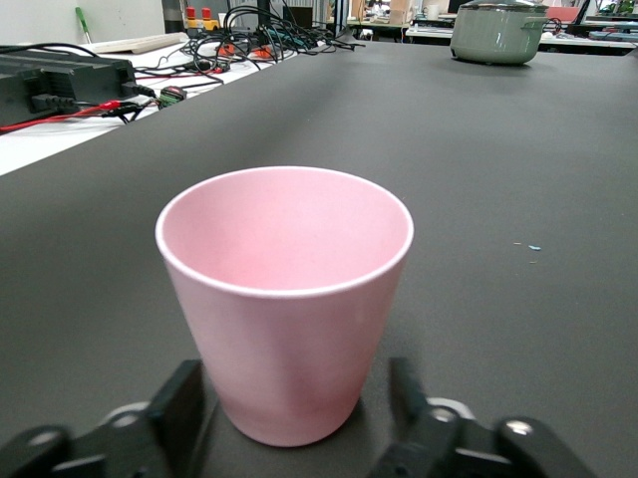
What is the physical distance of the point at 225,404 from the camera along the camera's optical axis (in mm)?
137

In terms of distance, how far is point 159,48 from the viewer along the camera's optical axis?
1.214m

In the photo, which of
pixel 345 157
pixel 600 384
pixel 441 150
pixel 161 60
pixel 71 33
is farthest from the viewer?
pixel 71 33

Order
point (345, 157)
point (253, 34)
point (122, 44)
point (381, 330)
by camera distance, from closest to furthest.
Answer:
point (381, 330), point (345, 157), point (122, 44), point (253, 34)

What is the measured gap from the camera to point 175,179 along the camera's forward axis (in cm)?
33.9

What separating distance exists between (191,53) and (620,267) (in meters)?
1.149

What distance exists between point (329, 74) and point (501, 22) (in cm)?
53.2

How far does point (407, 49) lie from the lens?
1.368 m

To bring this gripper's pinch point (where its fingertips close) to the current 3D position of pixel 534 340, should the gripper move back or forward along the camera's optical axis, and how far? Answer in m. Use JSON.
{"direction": "forward", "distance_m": 0.026}

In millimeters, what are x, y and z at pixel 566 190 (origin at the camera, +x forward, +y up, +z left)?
(350, 48, -224)

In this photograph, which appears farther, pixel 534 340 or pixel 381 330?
pixel 534 340

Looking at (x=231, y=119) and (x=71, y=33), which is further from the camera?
(x=71, y=33)

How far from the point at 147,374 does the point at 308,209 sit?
100 mm

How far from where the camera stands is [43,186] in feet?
1.051

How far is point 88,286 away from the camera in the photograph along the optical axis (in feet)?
0.699

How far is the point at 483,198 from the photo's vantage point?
330 mm

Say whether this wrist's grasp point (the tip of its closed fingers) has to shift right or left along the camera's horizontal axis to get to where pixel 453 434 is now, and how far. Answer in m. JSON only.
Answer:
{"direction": "right", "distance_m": 0.045}

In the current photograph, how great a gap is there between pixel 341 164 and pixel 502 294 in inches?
8.37

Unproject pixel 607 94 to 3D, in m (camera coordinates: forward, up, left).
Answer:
(0.769, 0.300, -0.573)

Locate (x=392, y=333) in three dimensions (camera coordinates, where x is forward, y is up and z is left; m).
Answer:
(0.192, -0.045, -0.035)

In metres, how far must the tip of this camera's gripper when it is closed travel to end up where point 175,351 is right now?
0.059

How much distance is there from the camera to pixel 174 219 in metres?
0.117

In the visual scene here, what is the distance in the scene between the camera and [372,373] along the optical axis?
0.170m

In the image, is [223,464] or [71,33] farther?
[71,33]

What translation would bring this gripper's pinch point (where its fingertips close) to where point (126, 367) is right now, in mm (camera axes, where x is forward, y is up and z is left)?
(3, 8, 75)

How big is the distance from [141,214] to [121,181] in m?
0.071

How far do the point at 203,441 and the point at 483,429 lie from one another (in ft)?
0.319
